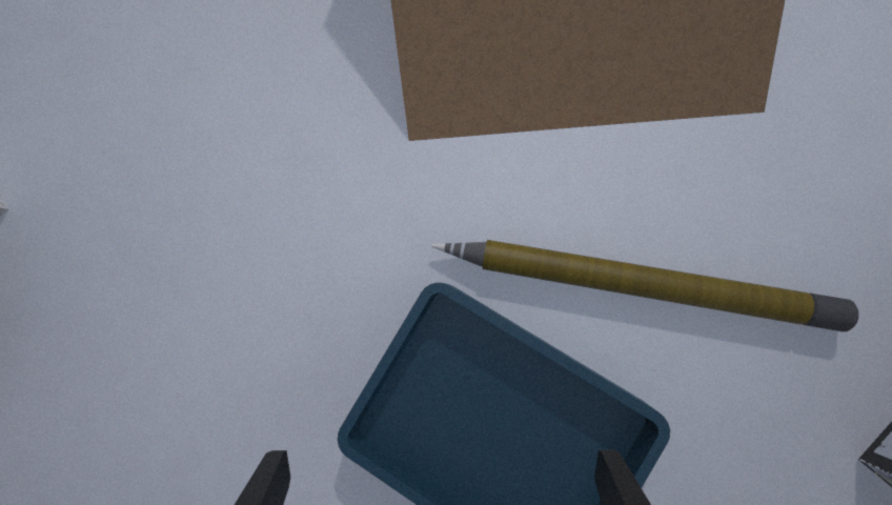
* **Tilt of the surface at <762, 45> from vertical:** 59°
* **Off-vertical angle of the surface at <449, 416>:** 90°
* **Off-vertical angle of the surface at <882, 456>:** 0°
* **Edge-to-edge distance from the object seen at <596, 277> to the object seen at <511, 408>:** 0.009 metres
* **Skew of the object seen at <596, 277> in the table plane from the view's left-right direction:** 10°
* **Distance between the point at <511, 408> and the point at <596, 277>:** 0.051 metres
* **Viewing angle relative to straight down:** 8°
